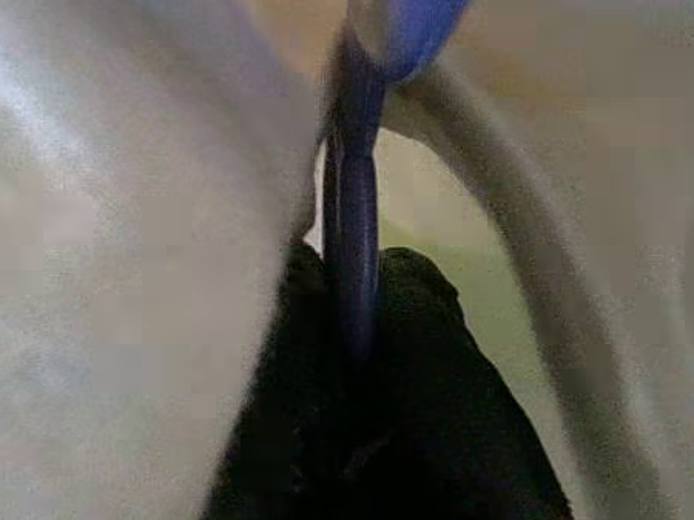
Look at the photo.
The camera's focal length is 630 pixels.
Input: Estimate how far from the lens the surface at <403, 317> is. Tell me briefly.
Output: Depth: 70 mm.
Input: What distance is there between the surface at <366, 360> and the surface at <313, 386>? Tell me briefly.
Output: Estimated: 8 mm.
Input: What's the depth of the surface at <313, 386> in this frame? Tell me briefly.
Output: Its depth is about 62 mm.
Input: How far from the camera would you say the surface at <357, 332> is? Tell me briefly.
Output: 69 mm or so.
Input: How far away does the surface at <421, 371> sit from the point where this was shot? Tell me briefly.
Output: The surface at <421, 371> sits about 66 mm away.
